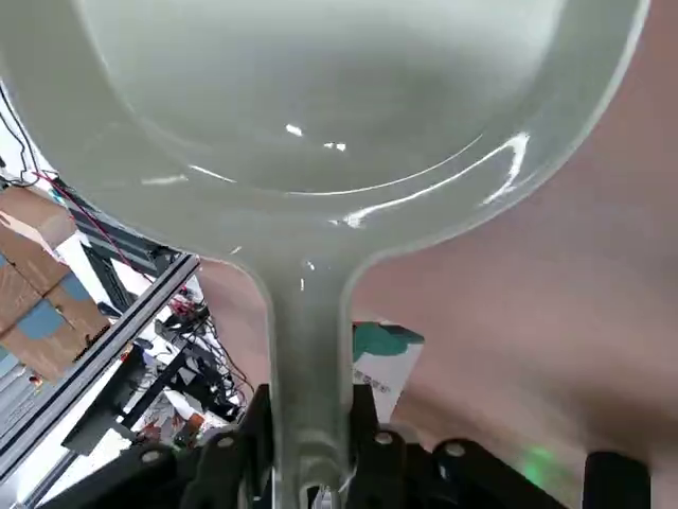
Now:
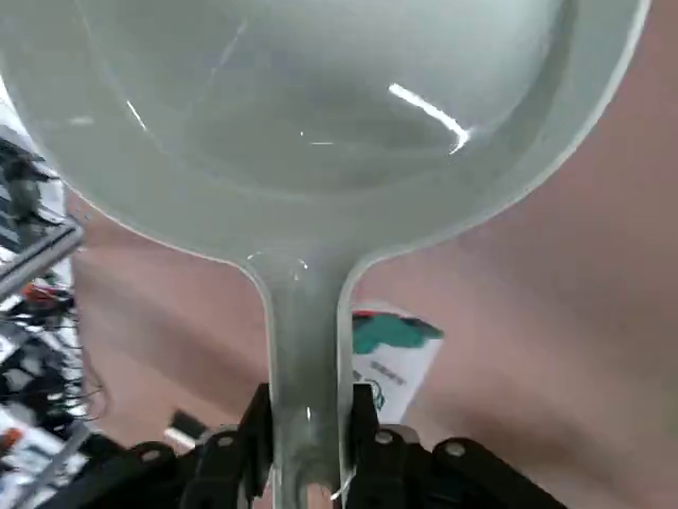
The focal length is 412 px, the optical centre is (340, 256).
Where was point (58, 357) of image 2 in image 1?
[210, 357]
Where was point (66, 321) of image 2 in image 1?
[207, 328]
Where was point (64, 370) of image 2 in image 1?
[217, 367]
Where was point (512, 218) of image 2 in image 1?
[567, 186]
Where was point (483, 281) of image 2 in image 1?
[554, 255]
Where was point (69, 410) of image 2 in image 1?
[229, 399]
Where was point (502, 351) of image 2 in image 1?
[597, 326]
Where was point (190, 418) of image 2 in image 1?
hidden
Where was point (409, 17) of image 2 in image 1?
[293, 74]
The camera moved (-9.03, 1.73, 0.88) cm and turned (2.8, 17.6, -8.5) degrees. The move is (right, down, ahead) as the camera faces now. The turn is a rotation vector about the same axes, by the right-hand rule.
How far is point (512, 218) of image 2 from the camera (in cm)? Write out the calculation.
In image 1: (567, 186)
Lens distortion: small
Without the rotation = (567, 186) rotated by (-2.8, -17.6, 8.5) degrees = (427, 235)
Parallax in x = 427 - 512 = -85 px
Pixels from centre = 427 - 340 = 87 px
Depth = (focal length · move right - pixels from centre · move ahead) / parallax = (412 · (-9.03) - 87 · 0.88) / (-85) = (-3720.36 - 76.56) / (-85) = -3796.92 / (-85) = 44.7 cm
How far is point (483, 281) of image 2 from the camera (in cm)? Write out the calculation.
In image 1: (554, 255)
Lens distortion: small
Without the rotation = (554, 255) rotated by (-2.8, -17.6, 8.5) degrees = (409, 294)
Parallax in x = 409 - 483 = -74 px
Pixels from centre = 409 - 340 = 69 px
Depth = (focal length · move right - pixels from centre · move ahead) / parallax = (412 · (-9.03) - 69 · 0.88) / (-74) = (-3720.36 - 60.72) / (-74) = -3781.08 / (-74) = 51.1 cm
